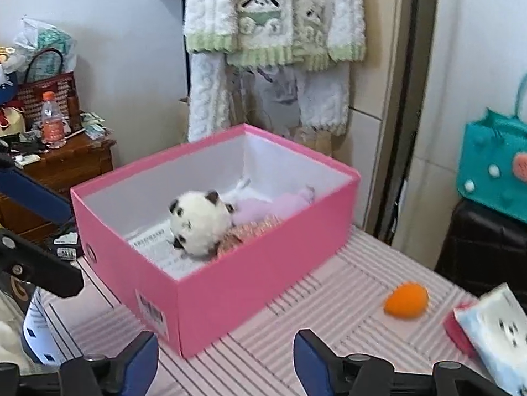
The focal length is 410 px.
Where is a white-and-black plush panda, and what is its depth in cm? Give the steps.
Location: (199, 217)
Edge pixels: (199, 192), (202, 257)
Span in pixels = sqrt((202 - 199)^2 + (257 - 192)^2) = 65 px
Physical span: about 7.8 cm
Distance from the camera = focal length * physical span / span in pixels = 410 * 7.8 / 65 = 49.2 cm
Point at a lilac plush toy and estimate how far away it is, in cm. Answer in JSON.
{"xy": [245, 210], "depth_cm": 53.3}
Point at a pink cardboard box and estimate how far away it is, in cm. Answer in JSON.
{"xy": [187, 299], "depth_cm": 35.0}
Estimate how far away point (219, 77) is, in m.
1.08
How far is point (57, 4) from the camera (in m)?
1.19
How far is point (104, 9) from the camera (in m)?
1.31
